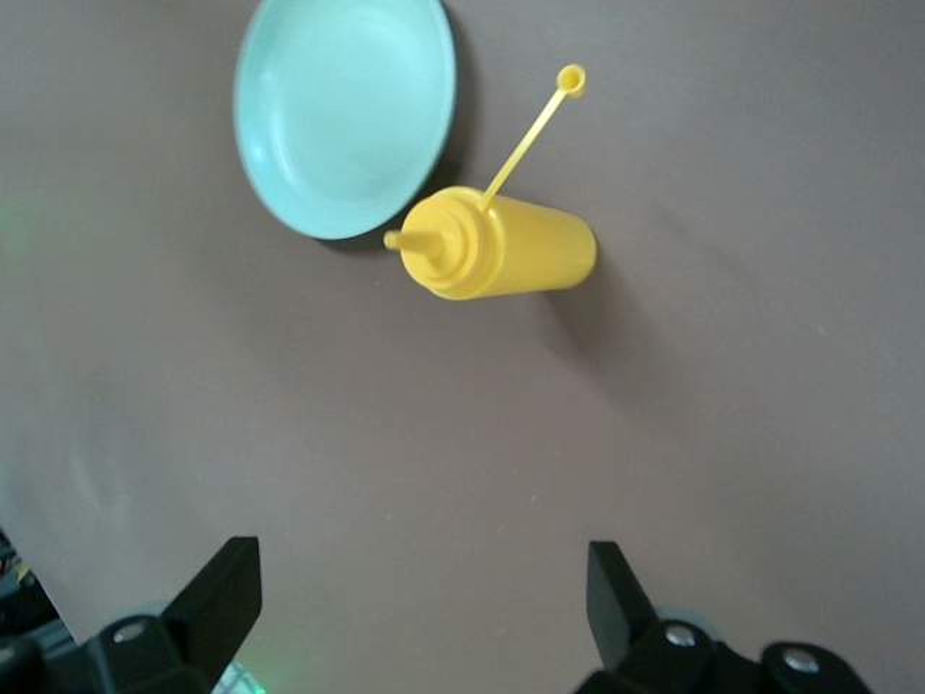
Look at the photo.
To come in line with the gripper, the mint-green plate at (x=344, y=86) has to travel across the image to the right.
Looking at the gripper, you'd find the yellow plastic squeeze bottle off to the right in this shot.
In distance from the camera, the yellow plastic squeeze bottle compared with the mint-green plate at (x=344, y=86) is closer.
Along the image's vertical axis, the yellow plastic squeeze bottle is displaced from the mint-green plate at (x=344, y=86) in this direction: down.
